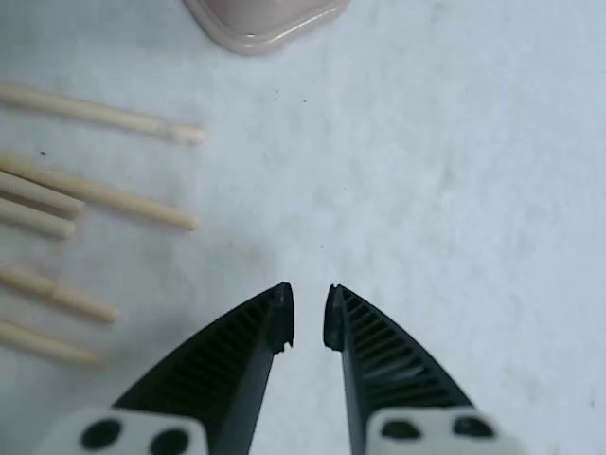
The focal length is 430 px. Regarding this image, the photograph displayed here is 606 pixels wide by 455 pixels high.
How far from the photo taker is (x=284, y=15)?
0.605ft

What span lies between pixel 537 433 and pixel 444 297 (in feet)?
0.27

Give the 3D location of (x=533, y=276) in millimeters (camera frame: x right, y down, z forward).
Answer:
(114, 25, 223)

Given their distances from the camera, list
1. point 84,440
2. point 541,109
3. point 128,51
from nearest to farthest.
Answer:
point 84,440 < point 128,51 < point 541,109

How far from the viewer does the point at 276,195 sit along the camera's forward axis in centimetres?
19.2

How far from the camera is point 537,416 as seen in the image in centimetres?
20.9

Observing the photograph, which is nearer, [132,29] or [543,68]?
[132,29]

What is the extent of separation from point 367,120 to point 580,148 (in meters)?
0.13

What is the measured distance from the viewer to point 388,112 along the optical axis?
213 millimetres

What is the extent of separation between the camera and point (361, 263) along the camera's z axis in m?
0.20

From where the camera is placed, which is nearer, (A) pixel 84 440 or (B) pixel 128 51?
(A) pixel 84 440

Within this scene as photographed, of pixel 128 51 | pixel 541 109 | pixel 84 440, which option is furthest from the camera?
pixel 541 109

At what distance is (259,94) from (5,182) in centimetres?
10.8

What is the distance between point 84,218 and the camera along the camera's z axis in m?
0.17

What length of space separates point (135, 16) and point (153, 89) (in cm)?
3.3

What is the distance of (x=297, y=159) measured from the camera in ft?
0.65

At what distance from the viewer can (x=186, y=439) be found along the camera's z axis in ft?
0.24

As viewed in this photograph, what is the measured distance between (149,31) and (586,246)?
0.25m

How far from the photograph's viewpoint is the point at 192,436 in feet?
0.24

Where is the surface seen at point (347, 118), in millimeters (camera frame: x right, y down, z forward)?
(16, -53, 207)

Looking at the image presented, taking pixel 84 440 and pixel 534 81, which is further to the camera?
pixel 534 81

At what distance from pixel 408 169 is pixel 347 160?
0.107 ft

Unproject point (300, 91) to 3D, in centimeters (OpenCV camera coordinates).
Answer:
(-0.6, -6.4, 20.2)
